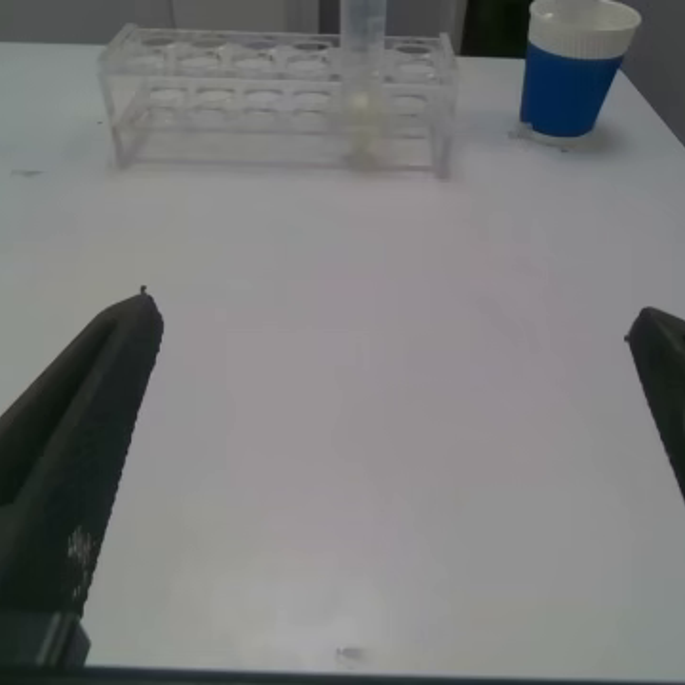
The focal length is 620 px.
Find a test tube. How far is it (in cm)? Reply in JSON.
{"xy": [362, 132], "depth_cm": 42.9}
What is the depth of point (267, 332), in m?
0.323
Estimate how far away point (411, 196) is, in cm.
42.0
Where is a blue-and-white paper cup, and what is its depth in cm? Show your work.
Position in the image: (583, 29)
Edge pixels: (525, 66), (614, 75)
Apparent span = sqrt((614 - 525)^2 + (75 - 66)^2) = 89 px
Real span ≈ 6.4 cm
Distance = focal length * real span / apparent span = 620 * 6.4 / 89 = 44.6 cm
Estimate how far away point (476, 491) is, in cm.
25.9
